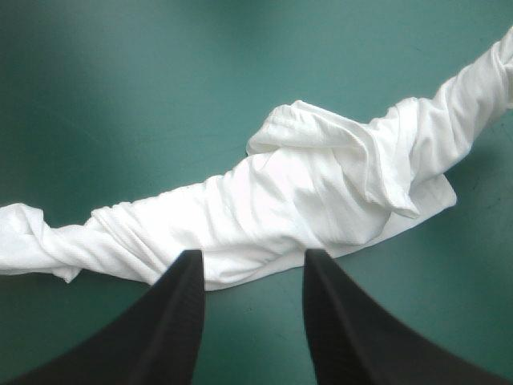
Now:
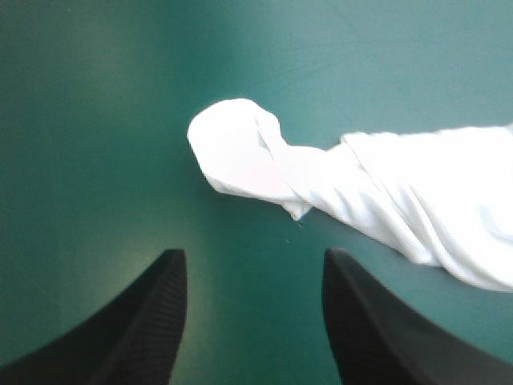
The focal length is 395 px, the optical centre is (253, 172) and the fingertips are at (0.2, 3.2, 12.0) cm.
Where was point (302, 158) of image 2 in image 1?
[60, 233]
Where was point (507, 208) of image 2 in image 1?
[205, 230]
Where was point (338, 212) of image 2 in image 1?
[93, 265]
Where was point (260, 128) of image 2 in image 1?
[29, 221]
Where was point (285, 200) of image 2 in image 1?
[53, 267]
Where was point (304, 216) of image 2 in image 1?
[76, 278]
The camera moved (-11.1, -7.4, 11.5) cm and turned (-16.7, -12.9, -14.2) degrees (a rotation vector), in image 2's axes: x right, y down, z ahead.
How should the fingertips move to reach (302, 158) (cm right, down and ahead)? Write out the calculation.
Match in image 1: (60, 233)
Lens distortion: small
With the camera's turn undone = (60, 233) rotated by (16.7, 12.9, 14.2) degrees = (164, 82)
Shift in x = 164 − 302 = -138 px
Pixels from centre = 164 − 253 = -89 px
Depth = (focal length × move right − pixels from centre × move ahead) ÷ shift = (395 × (-11.1) − (-89) × 11.5) ÷ (-138) = (-4384.5 − (-1023.5)) ÷ (-138) = -3361 ÷ (-138) = 24.4 cm
Right of the camera = (x − centre x) × depth ÷ focal length = (302 − 253) × 24.4 ÷ 395 = 3.0 cm
Down from the camera = (y − centre y) × depth ÷ focal length = (158 − 172) × 24.4 ÷ 395 = -0.9 cm
Offset = (right, down, depth) − fingertips = (3.0, -0.9, 24.4) − (0.2, 3.2, 12.0) = (2.8, -4.1, 12.4) cm
Between the fingers? no
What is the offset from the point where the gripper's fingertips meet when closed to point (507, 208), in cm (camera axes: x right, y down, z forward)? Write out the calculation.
Match in image 1: (205, 230)
Lens distortion: small
With the camera's turn undone = (205, 230) rotated by (16.7, 12.9, 14.2) degrees = (296, 112)
Shift in x = 296 − 507 = -211 px
Pixels from centre = 296 − 253 = 43 px
Depth = (focal length × move right − pixels from centre × move ahead) ÷ shift = (395 × (-11.1) − 43 × 11.5) ÷ (-211) = (-4384.5 − 494.5) ÷ (-211) = -4879 ÷ (-211) = 23.1 cm
Right of the camera ≈ 14.6 cm
Down from the camera ≈ 2.1 cm
Offset = (right, down, depth) − fingertips = (14.6, 2.1, 23.1) − (0.2, 3.2, 12.0) = (14.4, -1.1, 11.1) cm
Between the fingers? no
